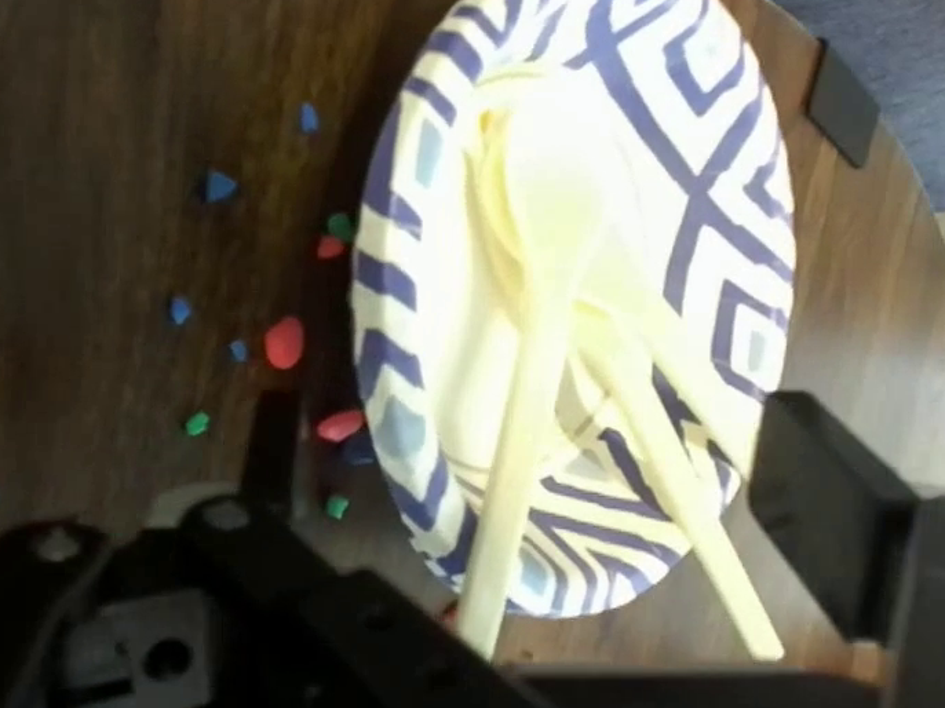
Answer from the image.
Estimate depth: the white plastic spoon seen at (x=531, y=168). The white plastic spoon seen at (x=531, y=168) sits about 235 mm away.
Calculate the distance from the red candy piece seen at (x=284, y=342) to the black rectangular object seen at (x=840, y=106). About 244 mm, straight-line.
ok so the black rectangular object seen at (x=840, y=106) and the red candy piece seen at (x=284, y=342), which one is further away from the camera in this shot The black rectangular object is more distant.
